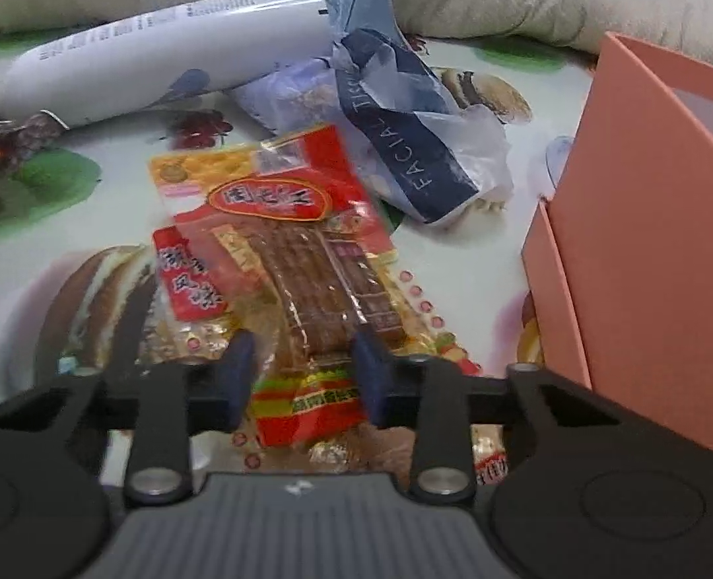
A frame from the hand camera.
**Question:** Between the pink box at column 690, row 244 and point column 373, row 530, which is nearer the lens? Format: JSON
**Answer:** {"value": "point column 373, row 530"}

**Question:** Quick one: depth of point column 453, row 29? [inches] No need to be exact. Format: JSON
**Answer:** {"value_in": 17}

**Question:** Does the gap between the lens and point column 462, row 281 exceed 6in? Format: JSON
**Answer:** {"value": true}

**Question:** how far away is point column 329, row 185 from the camera in this shot
[inches] No need to be exact. Format: JSON
**Answer:** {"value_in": 7}

**Question:** What's the spatial distance between the pink box at column 690, row 244 and point column 329, row 185? [inches] No need to be exact. Format: JSON
**Answer:** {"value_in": 5}

**Question:** Please compare point column 476, row 22 and point column 55, row 191 and say which is nearer to the camera. Format: JSON
**Answer:** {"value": "point column 55, row 191"}

**Question:** Any idea how far point column 453, row 29 is from point column 55, row 191? [inches] No need to be exact. Format: JSON
**Answer:** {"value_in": 15}

